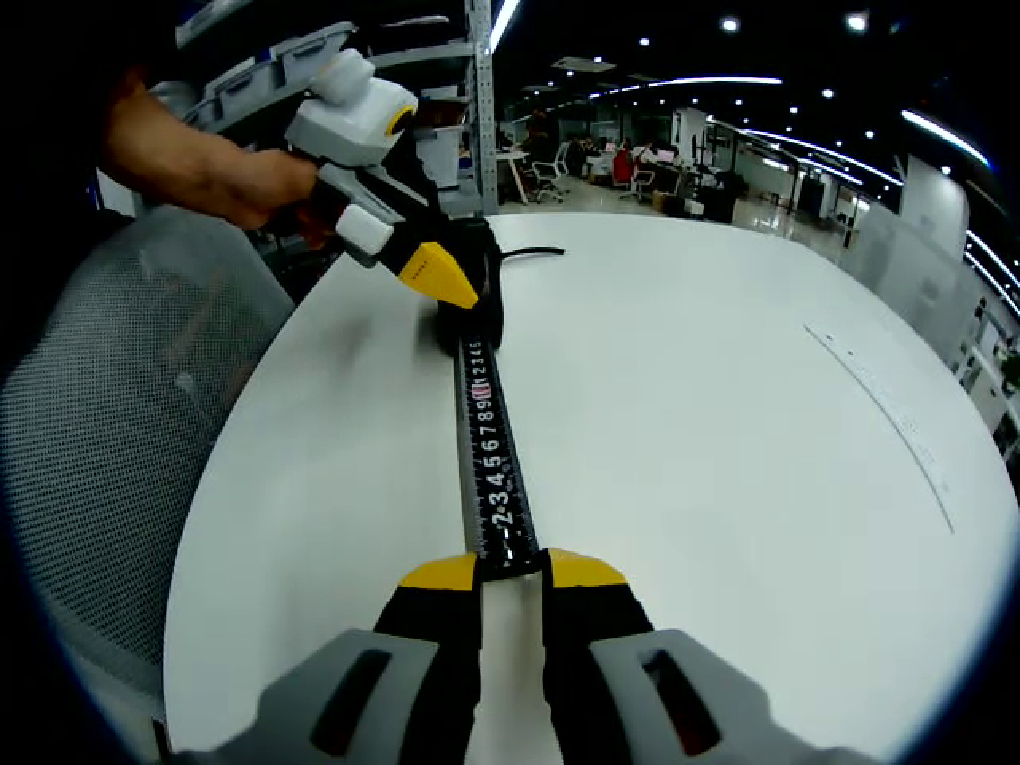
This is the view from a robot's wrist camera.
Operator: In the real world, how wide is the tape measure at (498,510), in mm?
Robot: 25 millimetres.
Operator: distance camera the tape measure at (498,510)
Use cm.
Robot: 12.8 centimetres.
